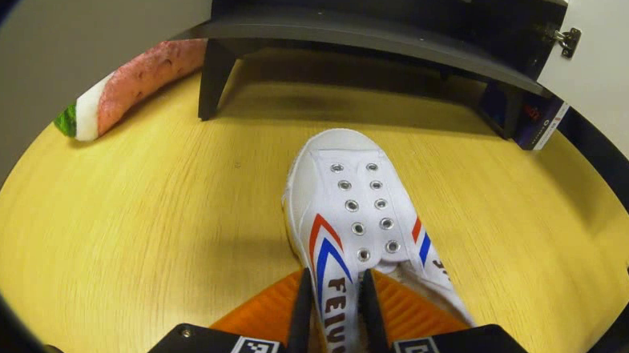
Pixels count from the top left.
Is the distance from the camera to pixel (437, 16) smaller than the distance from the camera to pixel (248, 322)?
No

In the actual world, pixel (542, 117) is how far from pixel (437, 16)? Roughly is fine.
As the crow flies, pixel (542, 117) to pixel (437, 16) is 13in.

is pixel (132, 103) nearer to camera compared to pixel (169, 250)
No

